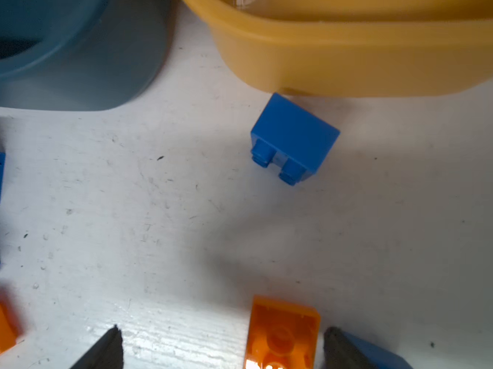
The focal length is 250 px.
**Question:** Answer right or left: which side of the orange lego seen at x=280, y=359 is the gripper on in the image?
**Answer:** left

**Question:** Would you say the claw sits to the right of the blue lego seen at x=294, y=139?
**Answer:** no

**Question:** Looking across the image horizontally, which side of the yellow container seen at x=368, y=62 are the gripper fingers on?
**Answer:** left

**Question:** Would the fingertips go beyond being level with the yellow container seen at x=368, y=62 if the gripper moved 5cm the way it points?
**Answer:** yes

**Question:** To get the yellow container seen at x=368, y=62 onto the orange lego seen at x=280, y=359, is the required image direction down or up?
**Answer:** down

